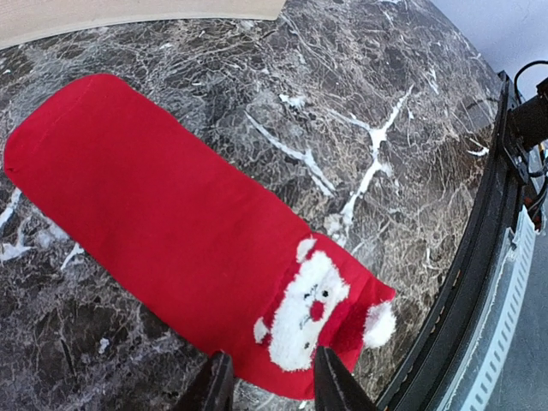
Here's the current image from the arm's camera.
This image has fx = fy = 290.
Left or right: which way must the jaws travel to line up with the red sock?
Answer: Left.
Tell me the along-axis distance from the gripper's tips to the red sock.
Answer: 55 millimeters.
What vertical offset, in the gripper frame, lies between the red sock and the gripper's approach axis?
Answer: Up by 18 millimeters.
